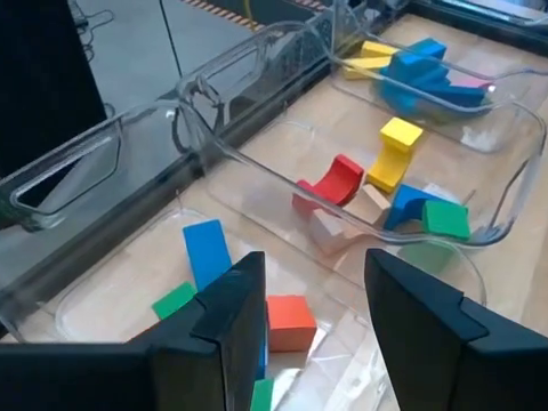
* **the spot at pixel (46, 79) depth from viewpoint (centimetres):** 132.0
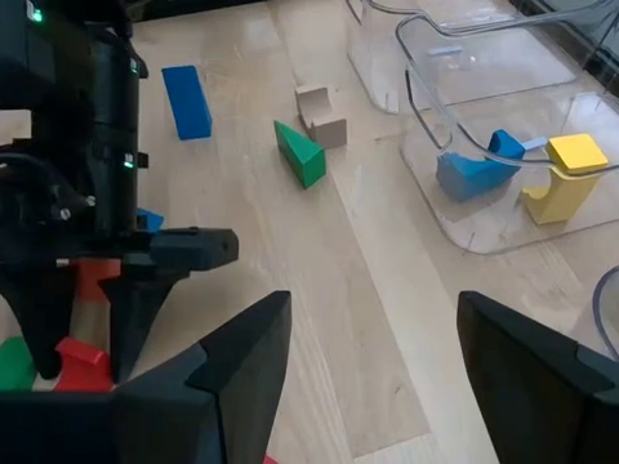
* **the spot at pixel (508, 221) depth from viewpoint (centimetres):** 31.8
